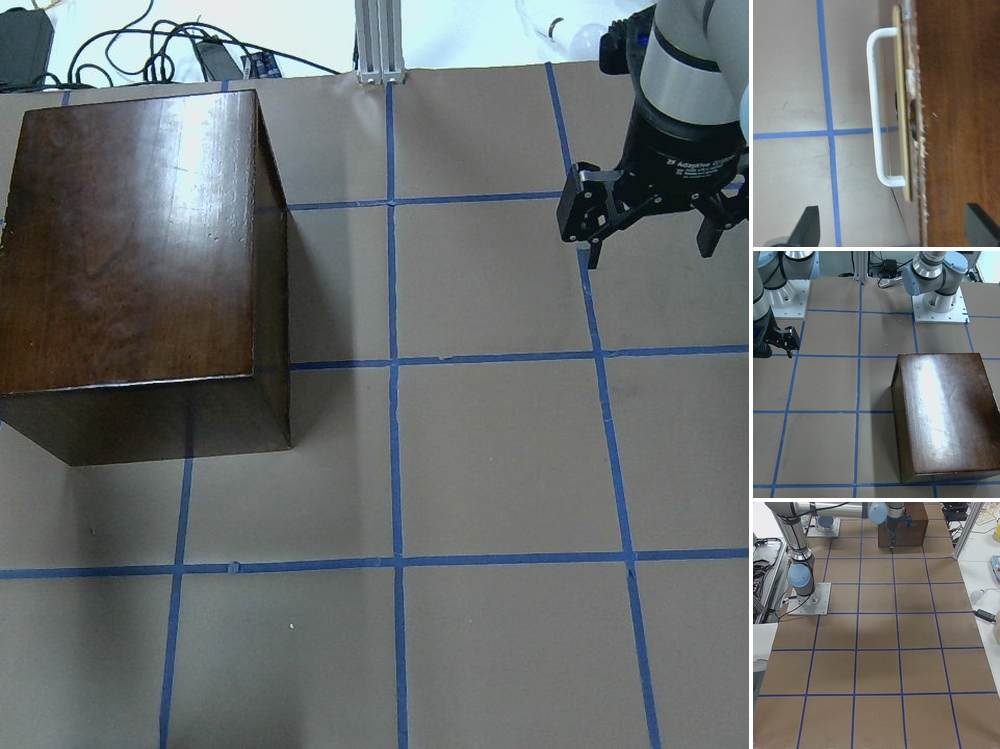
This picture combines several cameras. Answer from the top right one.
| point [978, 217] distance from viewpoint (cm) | 12.7 |
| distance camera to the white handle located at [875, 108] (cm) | 24.7 |
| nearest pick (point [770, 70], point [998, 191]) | point [998, 191] |
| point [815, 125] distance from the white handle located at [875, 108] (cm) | 18.4 |
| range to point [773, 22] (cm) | 36.1 |
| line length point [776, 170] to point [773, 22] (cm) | 23.9 |
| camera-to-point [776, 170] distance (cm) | 40.7 |
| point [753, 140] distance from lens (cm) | 39.3 |
